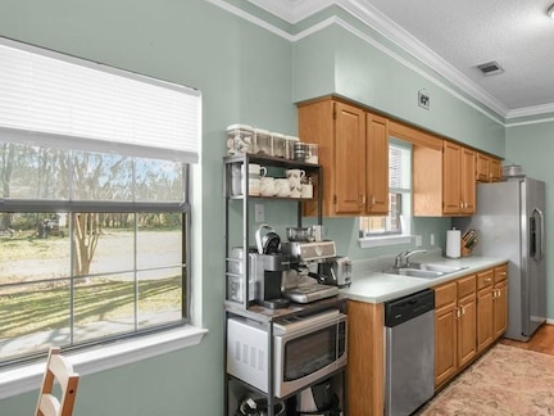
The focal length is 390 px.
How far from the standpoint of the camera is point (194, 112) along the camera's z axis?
224 cm

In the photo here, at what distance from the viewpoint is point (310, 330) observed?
81.3 inches

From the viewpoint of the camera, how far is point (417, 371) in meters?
2.51

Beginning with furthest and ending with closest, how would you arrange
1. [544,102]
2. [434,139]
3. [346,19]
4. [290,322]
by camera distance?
[544,102] > [434,139] > [346,19] > [290,322]

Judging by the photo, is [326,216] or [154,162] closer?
[154,162]

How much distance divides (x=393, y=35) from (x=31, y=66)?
2.39m

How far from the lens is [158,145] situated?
2088 mm

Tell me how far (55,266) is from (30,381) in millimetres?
494

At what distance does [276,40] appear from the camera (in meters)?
2.65

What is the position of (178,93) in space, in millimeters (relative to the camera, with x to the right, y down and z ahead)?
(-520, -616, 2178)

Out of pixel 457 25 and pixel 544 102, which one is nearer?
pixel 457 25

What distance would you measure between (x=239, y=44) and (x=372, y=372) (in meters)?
2.17

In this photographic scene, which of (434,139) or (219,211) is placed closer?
(219,211)

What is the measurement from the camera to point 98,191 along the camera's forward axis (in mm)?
1987

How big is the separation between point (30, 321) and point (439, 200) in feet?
11.2

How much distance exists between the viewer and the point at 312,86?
261 cm

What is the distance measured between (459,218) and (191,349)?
369 cm

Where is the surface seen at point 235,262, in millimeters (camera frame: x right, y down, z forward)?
(-231, 318, 2231)

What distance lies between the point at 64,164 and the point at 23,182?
7.4 inches

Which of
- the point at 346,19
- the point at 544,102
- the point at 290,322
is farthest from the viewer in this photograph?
the point at 544,102

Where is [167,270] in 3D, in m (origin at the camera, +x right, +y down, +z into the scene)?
(-0.60, 0.35, 2.21)

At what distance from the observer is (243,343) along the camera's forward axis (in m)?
2.14

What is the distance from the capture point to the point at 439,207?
12.4 ft
